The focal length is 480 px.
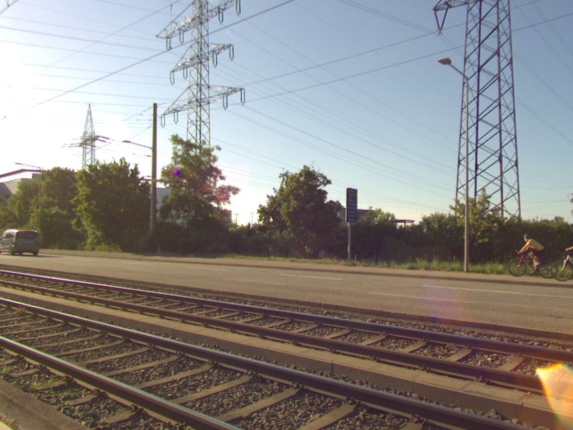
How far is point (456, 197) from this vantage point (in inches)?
998

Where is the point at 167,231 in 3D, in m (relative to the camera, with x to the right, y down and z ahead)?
(-9.20, 1.27, 36.63)

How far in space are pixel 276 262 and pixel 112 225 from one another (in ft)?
67.5

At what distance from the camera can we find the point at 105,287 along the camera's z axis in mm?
13364

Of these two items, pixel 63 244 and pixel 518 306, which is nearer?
pixel 518 306

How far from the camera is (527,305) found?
431 inches

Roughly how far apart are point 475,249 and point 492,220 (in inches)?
61.9

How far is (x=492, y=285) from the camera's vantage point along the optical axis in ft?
51.3

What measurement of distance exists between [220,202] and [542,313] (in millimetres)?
31320

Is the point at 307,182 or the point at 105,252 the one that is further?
the point at 105,252

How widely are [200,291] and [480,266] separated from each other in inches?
549

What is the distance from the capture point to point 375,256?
26.6 meters

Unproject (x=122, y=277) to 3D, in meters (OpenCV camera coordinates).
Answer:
(-5.87, 2.15, 16.80)

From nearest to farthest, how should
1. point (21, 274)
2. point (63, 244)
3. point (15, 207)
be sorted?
point (21, 274)
point (63, 244)
point (15, 207)

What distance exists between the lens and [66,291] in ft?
44.6

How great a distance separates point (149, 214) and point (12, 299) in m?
29.8

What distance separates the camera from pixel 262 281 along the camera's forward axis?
1574cm

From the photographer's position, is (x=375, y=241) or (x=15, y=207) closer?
(x=375, y=241)

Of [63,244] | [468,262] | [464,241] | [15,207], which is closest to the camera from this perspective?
[468,262]

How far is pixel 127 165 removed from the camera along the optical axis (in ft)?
135

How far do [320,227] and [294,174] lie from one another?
3.46 meters

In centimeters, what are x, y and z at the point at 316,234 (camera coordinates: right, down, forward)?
(189, 121, 3001)

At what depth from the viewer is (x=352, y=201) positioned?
84.7 ft
